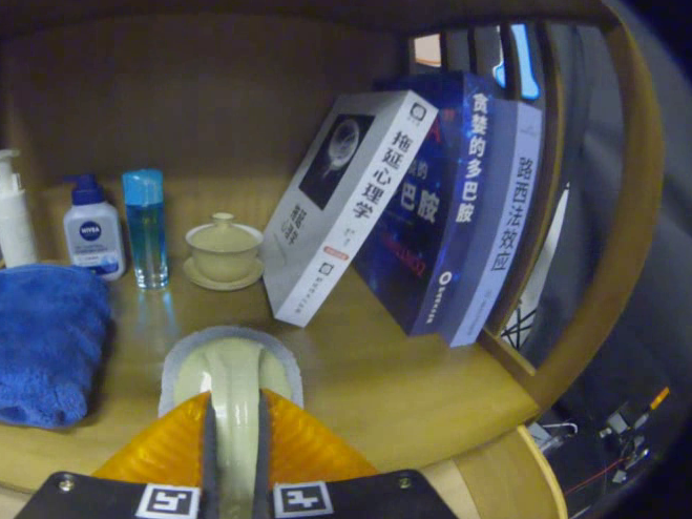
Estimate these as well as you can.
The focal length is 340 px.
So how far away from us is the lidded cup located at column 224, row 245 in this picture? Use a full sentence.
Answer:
The distance between the lens and the lidded cup located at column 224, row 245 is 32.1 cm.
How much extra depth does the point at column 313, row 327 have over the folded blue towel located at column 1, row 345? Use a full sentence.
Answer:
Relative to the camera, the point at column 313, row 327 is deeper than the folded blue towel located at column 1, row 345 by 19.4 cm.
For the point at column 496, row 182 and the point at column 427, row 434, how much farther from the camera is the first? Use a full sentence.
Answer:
The range offset of the point at column 496, row 182 beyond the point at column 427, row 434 is 4.2 cm.
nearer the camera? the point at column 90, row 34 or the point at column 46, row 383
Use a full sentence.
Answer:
Depth-wise, of the point at column 90, row 34 and the point at column 46, row 383, the nearer is the point at column 46, row 383.
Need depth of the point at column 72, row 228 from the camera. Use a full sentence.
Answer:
The point at column 72, row 228 lies at roughly 27.7 cm from the camera.
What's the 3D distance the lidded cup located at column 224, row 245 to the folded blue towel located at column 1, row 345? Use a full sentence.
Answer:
The Euclidean distance from the lidded cup located at column 224, row 245 to the folded blue towel located at column 1, row 345 measures 22.9 cm.
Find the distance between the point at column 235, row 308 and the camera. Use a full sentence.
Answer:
The point at column 235, row 308 has a depth from the camera of 32.6 cm.
